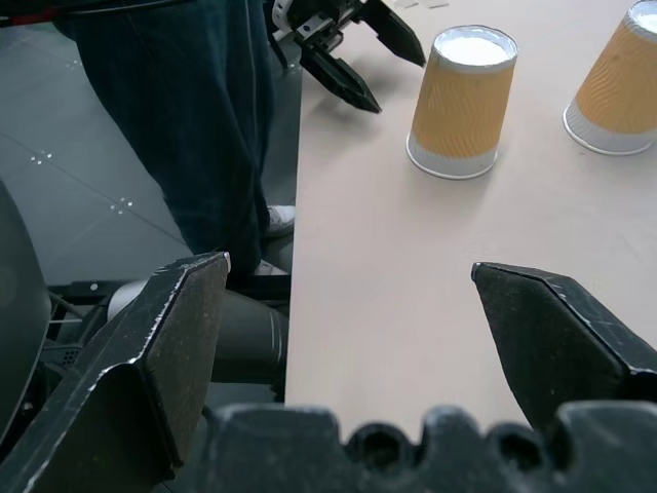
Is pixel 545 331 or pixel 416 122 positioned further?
pixel 416 122

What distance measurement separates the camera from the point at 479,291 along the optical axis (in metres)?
0.098

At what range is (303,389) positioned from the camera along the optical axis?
213mm

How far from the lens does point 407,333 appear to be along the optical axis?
22.8cm

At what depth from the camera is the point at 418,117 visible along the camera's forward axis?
28.9cm

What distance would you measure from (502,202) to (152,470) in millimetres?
274

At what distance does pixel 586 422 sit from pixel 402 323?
0.607ft

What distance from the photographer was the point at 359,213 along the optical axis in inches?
11.28

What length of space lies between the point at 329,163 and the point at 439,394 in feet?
0.620

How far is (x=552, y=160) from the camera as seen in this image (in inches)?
11.93

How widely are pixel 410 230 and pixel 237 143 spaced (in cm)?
49.4

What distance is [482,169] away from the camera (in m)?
0.301

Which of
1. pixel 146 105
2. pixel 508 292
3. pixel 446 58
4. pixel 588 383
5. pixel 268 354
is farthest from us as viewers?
pixel 146 105

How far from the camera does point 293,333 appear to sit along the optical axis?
0.234m

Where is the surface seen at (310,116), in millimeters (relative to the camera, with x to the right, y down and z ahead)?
(-11, -114, 356)

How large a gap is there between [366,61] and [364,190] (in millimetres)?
178

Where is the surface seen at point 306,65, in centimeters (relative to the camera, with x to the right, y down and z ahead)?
(-1.4, -15.9, 35.5)

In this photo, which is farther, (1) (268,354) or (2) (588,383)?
(1) (268,354)

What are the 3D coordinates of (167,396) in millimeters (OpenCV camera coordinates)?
(-24, 24, 63)

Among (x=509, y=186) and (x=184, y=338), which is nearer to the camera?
(x=184, y=338)

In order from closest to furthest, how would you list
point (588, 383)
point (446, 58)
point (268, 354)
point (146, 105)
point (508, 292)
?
point (588, 383) → point (508, 292) → point (446, 58) → point (268, 354) → point (146, 105)

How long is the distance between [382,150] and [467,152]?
68mm

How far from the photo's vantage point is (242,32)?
608 mm
